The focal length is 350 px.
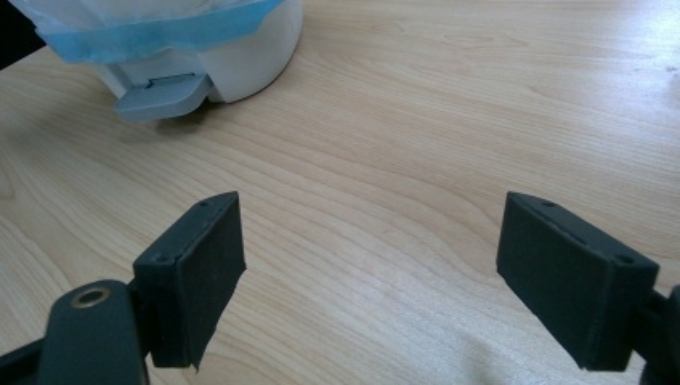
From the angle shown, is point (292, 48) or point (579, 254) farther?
point (292, 48)

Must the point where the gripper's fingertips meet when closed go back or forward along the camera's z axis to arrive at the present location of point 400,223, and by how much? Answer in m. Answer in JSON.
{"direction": "forward", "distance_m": 0.064}

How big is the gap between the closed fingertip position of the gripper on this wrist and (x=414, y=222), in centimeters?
6.9

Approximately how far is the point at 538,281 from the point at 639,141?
150 millimetres

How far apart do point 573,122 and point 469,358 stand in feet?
0.48

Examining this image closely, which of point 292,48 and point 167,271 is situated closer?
point 167,271

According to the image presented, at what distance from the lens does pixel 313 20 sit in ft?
1.14

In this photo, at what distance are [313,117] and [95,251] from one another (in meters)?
0.16

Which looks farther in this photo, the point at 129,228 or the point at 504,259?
the point at 129,228

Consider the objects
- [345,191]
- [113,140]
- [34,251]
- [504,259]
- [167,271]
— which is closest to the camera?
[167,271]

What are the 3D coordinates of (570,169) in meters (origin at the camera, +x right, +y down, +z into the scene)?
(0.117, -0.012, 0.175)

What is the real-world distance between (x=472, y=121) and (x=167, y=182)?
201 millimetres

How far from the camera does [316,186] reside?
204 mm

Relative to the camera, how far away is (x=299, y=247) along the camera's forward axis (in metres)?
0.18

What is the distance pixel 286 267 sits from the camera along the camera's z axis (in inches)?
6.82

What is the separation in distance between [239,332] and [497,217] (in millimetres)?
132

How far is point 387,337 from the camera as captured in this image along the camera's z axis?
0.468 ft

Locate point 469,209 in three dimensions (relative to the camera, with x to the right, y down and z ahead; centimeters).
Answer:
(6.4, 0.9, 17.3)

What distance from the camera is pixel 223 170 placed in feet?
0.75

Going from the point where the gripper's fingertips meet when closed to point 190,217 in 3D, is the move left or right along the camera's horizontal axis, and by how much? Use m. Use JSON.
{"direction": "left", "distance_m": 0.045}

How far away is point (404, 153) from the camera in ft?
0.68

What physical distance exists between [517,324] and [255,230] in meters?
0.13

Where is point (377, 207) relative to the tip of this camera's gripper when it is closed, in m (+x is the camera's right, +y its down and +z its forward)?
(0.011, 0.002, 0.073)

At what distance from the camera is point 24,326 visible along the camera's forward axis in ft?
0.60

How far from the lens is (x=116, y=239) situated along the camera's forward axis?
20.9 centimetres

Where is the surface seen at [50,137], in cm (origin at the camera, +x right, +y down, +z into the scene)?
(-25.7, -4.9, 30.7)

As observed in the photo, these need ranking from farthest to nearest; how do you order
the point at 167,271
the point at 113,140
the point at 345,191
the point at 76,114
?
the point at 76,114 > the point at 113,140 > the point at 345,191 > the point at 167,271
